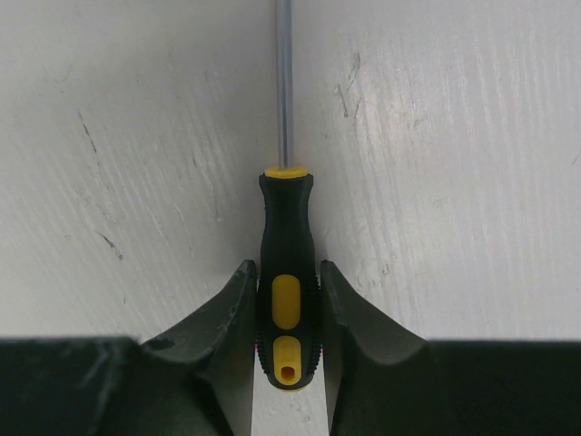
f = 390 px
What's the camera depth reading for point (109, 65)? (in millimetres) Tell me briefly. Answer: Roughly 127 mm.
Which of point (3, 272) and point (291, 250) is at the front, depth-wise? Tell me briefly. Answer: Going with point (291, 250).
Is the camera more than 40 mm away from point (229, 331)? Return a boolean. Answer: true
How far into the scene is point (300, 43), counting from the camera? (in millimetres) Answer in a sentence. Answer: I'd estimate 124 mm.
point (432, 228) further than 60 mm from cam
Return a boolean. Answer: true
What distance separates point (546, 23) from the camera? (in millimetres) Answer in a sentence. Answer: The camera is 122 mm from point (546, 23).
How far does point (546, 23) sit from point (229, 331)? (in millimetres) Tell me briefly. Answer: Close to 133 mm.
